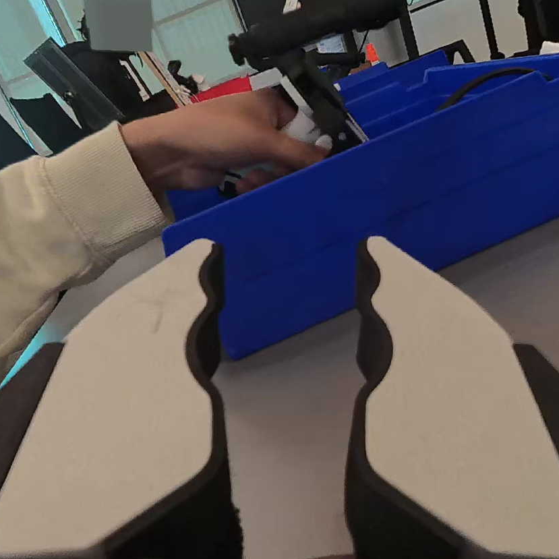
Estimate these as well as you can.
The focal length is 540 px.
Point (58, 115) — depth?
Around 243.7 cm.
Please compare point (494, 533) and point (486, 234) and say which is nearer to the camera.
That would be point (494, 533).
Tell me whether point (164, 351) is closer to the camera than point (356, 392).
yes
